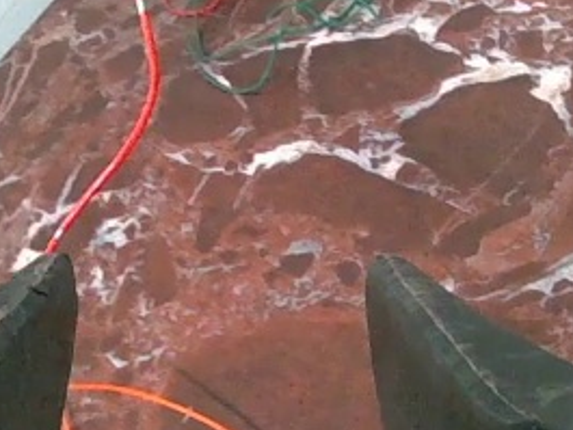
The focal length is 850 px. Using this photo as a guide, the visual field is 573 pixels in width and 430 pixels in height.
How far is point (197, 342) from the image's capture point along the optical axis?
0.380 m

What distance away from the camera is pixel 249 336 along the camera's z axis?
0.369 meters

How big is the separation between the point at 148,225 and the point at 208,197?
3.6cm

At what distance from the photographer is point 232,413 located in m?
0.351

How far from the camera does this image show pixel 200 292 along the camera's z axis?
396 millimetres

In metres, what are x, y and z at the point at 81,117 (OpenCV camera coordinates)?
(-0.129, -0.061, 0.523)

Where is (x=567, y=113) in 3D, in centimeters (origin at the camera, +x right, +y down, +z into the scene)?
(11.7, -4.3, 36.2)

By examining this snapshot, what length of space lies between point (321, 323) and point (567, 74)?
15.1 cm

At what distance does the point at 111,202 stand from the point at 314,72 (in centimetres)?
13.1

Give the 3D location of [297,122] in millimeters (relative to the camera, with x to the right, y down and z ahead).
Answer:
(5, -47, 432)

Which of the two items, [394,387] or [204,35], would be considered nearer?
[394,387]

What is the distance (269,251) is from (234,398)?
71mm

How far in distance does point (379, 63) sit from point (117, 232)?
0.161 meters

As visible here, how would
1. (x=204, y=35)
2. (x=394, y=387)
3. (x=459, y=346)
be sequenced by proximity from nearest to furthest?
(x=459, y=346), (x=394, y=387), (x=204, y=35)

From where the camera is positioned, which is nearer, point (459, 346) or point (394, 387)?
point (459, 346)

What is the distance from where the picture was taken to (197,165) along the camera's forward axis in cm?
44.8

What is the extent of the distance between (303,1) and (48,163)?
182 millimetres

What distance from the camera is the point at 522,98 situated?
378mm

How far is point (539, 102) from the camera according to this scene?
0.372 metres

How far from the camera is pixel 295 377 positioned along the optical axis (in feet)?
1.141

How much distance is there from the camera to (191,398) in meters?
0.364

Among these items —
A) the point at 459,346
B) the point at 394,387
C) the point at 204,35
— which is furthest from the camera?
the point at 204,35
